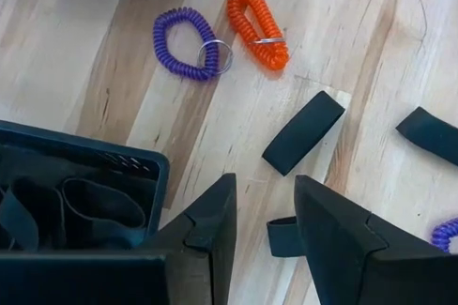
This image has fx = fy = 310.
Imagine looking back at the camera from the far side of the scene. Would the purple coil near column 178, row 15 be on your left or right compared to the orange coil near column 269, row 53?
right
Hit the black strip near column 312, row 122 sideways toward the farthest side edge of the frame. Which way is that, left or right?
left
Suppose the black strip gets bumped leftward in the photo. Does that move it toward the centre?
yes
Sliding the orange coil near column 269, row 53 straight sideways in the image until it meets the purple coil near column 178, row 15, which direction would it travel: right or left?
left
